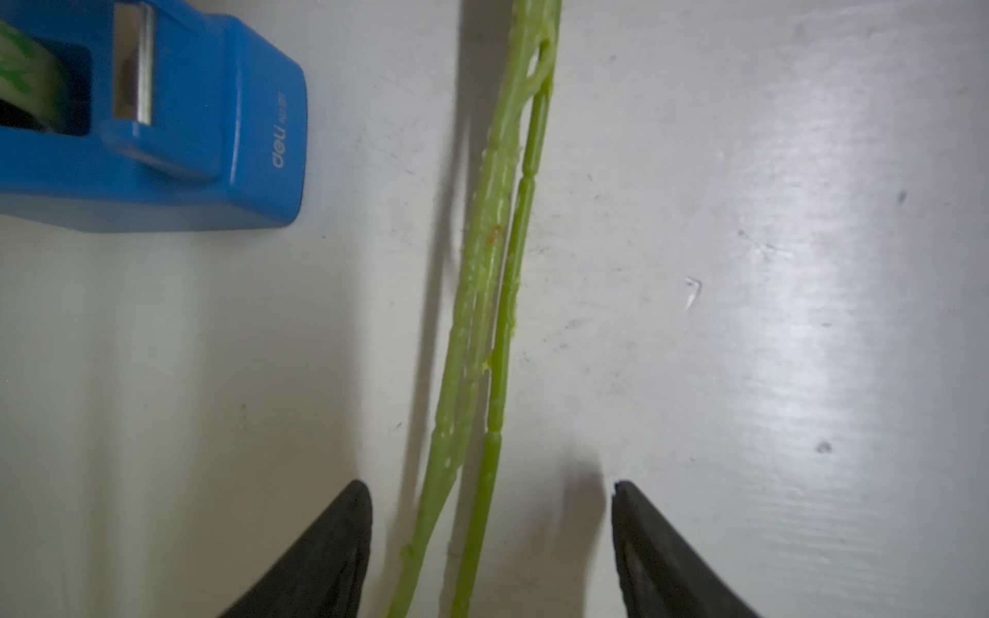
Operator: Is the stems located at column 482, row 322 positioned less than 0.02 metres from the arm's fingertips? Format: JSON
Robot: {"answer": false}
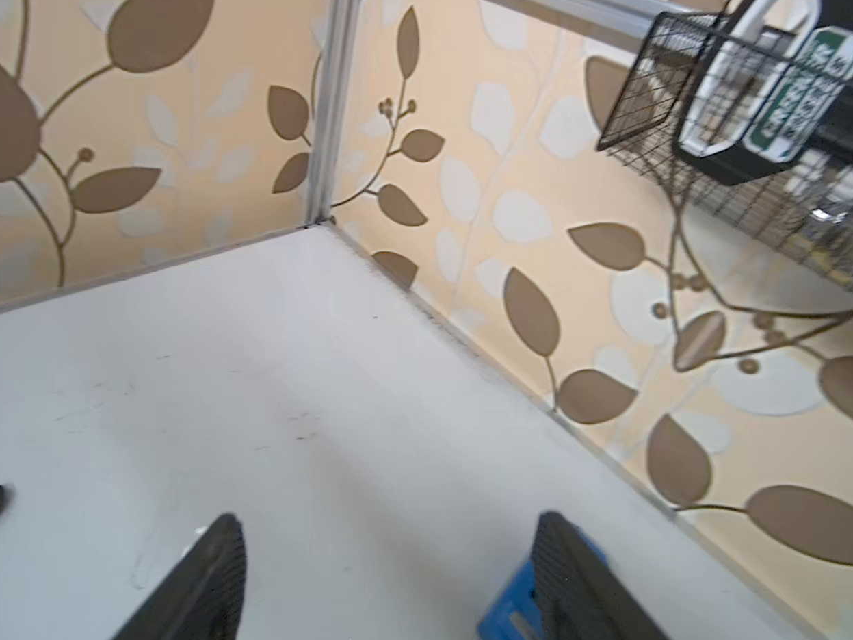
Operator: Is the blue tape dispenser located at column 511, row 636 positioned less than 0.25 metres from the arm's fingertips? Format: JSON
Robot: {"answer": false}
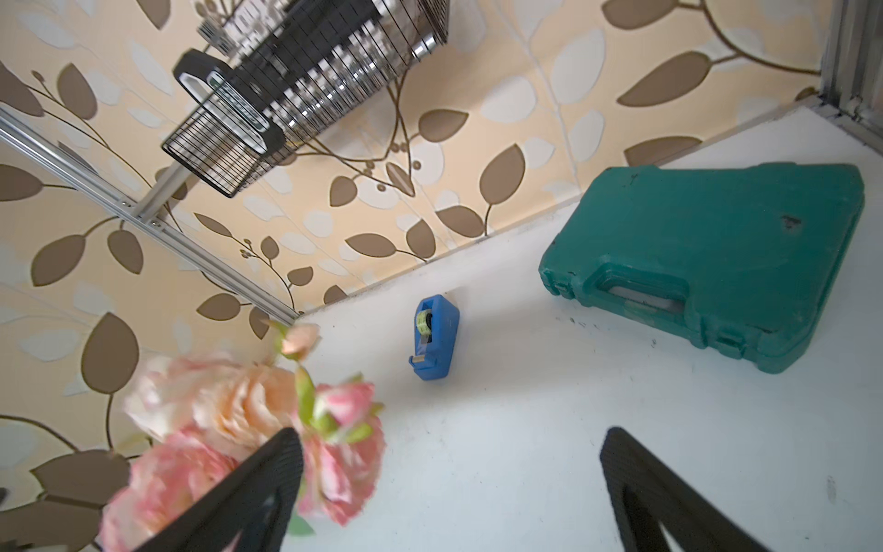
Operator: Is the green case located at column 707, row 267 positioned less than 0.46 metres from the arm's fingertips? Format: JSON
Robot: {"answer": true}
